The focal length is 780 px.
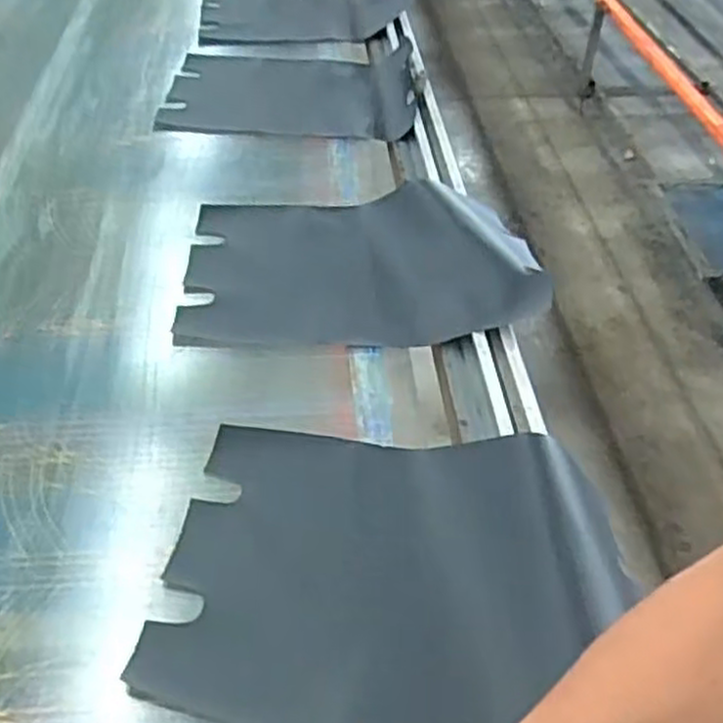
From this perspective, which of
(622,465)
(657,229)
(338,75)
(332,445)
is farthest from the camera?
(657,229)

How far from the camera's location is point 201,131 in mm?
1399

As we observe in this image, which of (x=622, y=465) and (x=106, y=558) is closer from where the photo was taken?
(x=106, y=558)

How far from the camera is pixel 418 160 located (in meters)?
1.367

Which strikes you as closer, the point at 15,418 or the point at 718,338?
the point at 15,418

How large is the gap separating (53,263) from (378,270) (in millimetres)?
462

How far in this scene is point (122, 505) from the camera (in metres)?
0.804

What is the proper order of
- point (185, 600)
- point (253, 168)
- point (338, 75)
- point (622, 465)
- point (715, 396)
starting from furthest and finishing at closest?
point (715, 396) → point (622, 465) → point (338, 75) → point (253, 168) → point (185, 600)

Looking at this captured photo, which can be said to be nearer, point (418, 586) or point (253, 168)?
point (418, 586)

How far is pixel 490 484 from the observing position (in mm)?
793

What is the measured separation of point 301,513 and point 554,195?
6.870ft

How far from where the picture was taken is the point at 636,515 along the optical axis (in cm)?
169.5

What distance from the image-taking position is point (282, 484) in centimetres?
81.9

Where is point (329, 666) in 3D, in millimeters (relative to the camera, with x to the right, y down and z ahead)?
(-28, 271, 703)

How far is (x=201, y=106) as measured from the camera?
1450 millimetres

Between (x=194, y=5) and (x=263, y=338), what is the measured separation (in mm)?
1272

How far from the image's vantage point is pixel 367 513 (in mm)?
798

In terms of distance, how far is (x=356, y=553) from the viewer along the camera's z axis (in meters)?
0.775

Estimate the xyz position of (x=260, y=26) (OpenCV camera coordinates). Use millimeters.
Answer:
(-229, -758, 1743)

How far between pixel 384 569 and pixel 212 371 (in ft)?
1.089

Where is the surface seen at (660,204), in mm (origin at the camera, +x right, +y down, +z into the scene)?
(986, -518, 2574)

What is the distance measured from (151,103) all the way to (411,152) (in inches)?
21.04

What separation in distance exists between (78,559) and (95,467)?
10.7 cm
